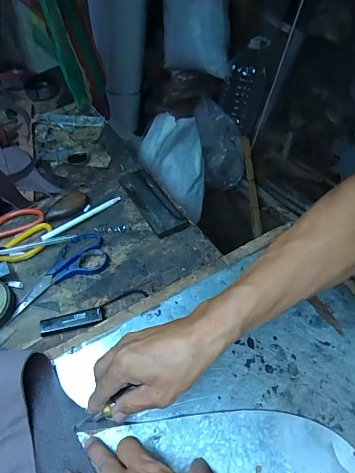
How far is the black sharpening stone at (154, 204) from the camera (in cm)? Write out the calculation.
Opposite edges: (127, 173), (176, 233)
Actual size across the view ≈ 13.1 cm
Size in pixels = √((176 - 127)² + (233 - 173)²) = 77 px
Focal length ≈ 350 px
Distance from the camera = focal length × actual size / size in pixels = 350 × 13.1 / 77 = 59.5 cm
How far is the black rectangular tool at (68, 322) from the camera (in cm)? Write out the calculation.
Opposite edges: (39, 329), (105, 314)
Actual size across the view ≈ 8.8 cm
Size in pixels = √((105 - 39)² + (329 - 314)²) = 68 px
Distance from the camera = focal length × actual size / size in pixels = 350 × 8.8 / 68 = 45.3 cm
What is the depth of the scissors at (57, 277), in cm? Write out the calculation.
Opposite edges: (12, 315), (109, 263)
Actual size across the view ≈ 15.9 cm
Size in pixels = √((109 - 12)² + (315 - 263)²) = 110 px
Distance from the camera = focal length × actual size / size in pixels = 350 × 15.9 / 110 = 50.6 cm
